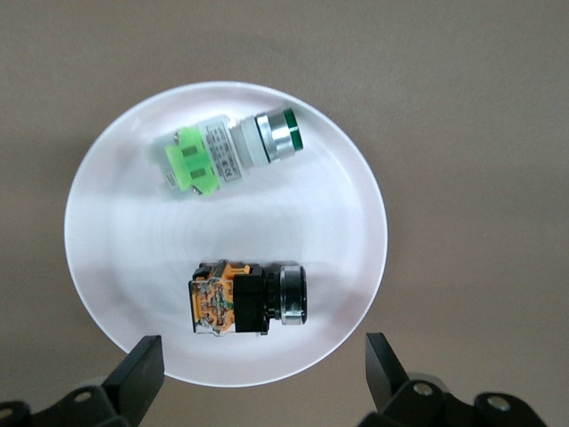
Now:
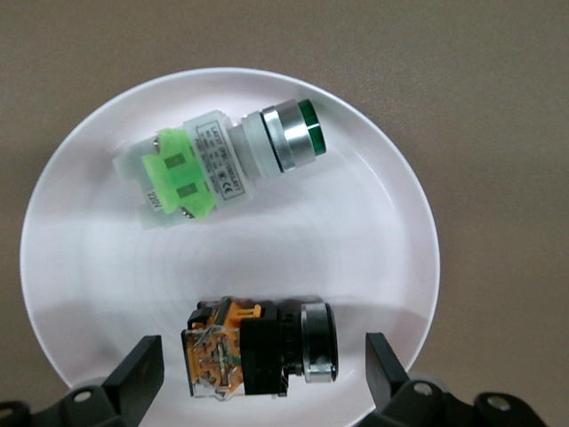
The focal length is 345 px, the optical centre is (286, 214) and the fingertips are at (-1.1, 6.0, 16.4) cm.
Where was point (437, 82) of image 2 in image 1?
[392, 98]
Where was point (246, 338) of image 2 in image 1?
[238, 288]
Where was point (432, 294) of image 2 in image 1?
[381, 263]
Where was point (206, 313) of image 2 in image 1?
[207, 270]
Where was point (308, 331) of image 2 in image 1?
[285, 285]
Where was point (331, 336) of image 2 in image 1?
[302, 289]
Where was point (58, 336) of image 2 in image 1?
[90, 287]
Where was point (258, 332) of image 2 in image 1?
[247, 284]
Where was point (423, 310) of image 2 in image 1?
[374, 275]
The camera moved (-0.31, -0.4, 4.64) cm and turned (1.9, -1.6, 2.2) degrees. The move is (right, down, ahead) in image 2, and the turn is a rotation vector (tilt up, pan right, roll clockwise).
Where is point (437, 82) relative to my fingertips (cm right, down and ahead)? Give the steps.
In image 1: (392, 98)
Lens distortion: small
Without the rotation = (392, 98) rotated by (-1.9, 1.6, -2.2) degrees = (397, 105)
Disparity in x = 397 - 437 = -40 px
Pixels from centre = 397 - 286 = 111 px
Depth = (focal length * move right - pixels from centre * move ahead) / disparity = (345 * (-0.31) - 111 * 4.64) / (-40) = (-106.95 - 515.04) / (-40) = -621.99 / (-40) = 15.5 cm
Right of the camera = (x - centre x) * depth / focal length = (437 - 286) * 15.5 / 345 = 6.8 cm
Down from the camera = (y - centre y) * depth / focal length = (82 - 214) * 15.5 / 345 = -5.9 cm
From the fingertips = (right, down, depth) - fingertips = (6.8, -5.9, 15.5) - (-1.1, 6.0, 16.4) = (7.9, -11.9, -0.9) cm
Is that point where the fingertips would close? no
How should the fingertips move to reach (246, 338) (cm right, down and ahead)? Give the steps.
In image 1: (238, 288)
Lens distortion: small
Without the rotation = (238, 288) rotated by (-1.9, 1.6, -2.2) degrees = (251, 301)
Disparity in y = 301 - 338 = -37 px
Pixels from centre = 301 - 214 = 87 px
Depth = (focal length * move down - pixels from centre * move ahead) / disparity = (345 * (-0.4) - 87 * 4.64) / (-37) = (-138 - 403.68) / (-37) = -541.68 / (-37) = 14.6 cm
Right of the camera = (x - centre x) * depth / focal length = (246 - 286) * 14.6 / 345 = -1.7 cm
Down from the camera = (y - centre y) * depth / focal length = (338 - 214) * 14.6 / 345 = 5.2 cm
From the fingertips = (right, down, depth) - fingertips = (-1.7, 5.2, 14.6) - (-1.1, 6.0, 16.4) = (-0.6, -0.8, -1.8) cm
Is that point where the fingertips would close? yes
